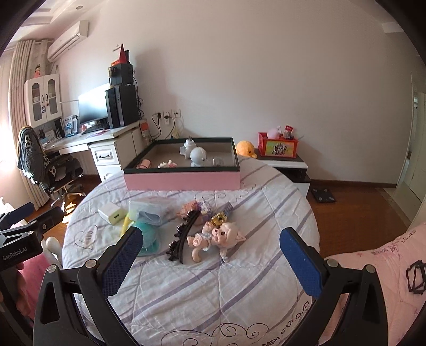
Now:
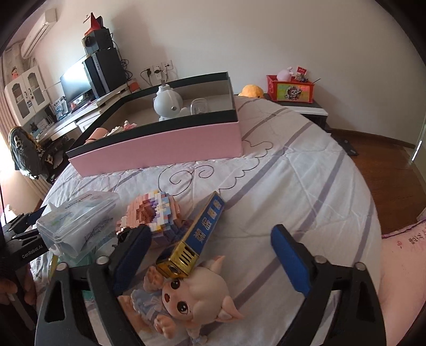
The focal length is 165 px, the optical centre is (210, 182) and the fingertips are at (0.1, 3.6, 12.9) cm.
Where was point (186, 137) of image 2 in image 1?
[210, 177]
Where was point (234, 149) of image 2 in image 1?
[236, 185]
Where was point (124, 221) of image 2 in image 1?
[184, 211]
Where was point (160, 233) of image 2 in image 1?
[206, 214]
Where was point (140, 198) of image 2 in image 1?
[192, 201]
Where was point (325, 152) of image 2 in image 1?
[285, 189]
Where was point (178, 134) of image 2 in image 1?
[205, 175]
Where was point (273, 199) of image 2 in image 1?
[254, 206]
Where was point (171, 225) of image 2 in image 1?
[210, 212]
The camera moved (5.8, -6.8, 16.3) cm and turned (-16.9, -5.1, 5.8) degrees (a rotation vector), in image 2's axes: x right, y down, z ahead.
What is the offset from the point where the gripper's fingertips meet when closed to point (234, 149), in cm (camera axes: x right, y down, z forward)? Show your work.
Match in image 1: (236, 185)
Lens distortion: too large to triangulate
Estimated depth ≈ 18.2 cm
Right of the camera ≈ 2.7 cm
Down from the camera ≈ -3.8 cm
Offset = (right, down, depth) - fingertips = (2.7, -3.8, 18.2) - (0.1, 3.6, 12.9) = (2.6, -7.4, 5.3) cm
Between the fingers? no
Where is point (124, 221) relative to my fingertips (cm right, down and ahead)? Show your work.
Match in image 1: (184, 211)
Lens distortion: too large to triangulate
Estimated depth ≈ 13.2 cm
Right of the camera ≈ -7.7 cm
Down from the camera ≈ 3.6 cm
Offset = (right, down, depth) - fingertips = (-7.7, 3.6, 13.2) - (0.1, 3.6, 12.9) = (-7.8, 0.0, 0.3) cm
Between the fingers? no
